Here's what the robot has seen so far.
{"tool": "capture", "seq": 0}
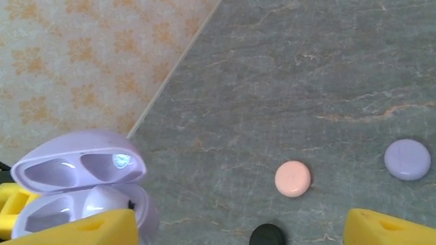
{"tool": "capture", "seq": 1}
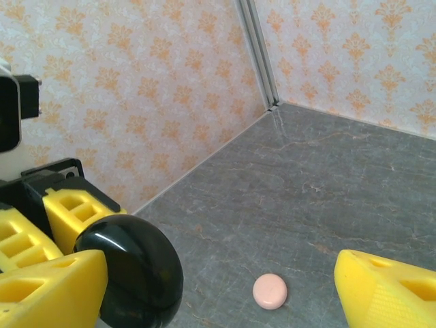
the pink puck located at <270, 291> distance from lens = 37.7 cm
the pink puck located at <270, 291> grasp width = 4.9 cm
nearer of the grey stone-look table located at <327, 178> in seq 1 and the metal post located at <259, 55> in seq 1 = The grey stone-look table
